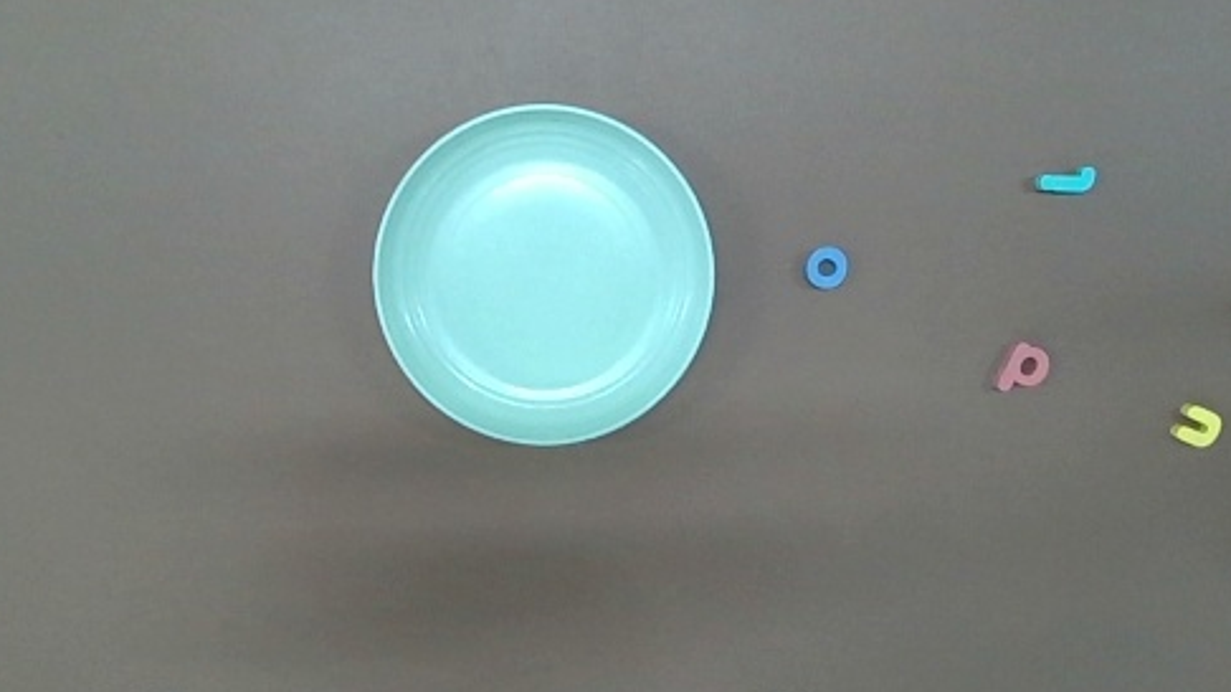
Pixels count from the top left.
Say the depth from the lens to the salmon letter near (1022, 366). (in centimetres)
roughly 59.9 cm
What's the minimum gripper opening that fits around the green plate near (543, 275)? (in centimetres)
roughly 19.7 cm
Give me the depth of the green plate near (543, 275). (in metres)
roughly 0.585 m
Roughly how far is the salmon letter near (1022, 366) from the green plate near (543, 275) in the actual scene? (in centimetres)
roughly 29.9 cm
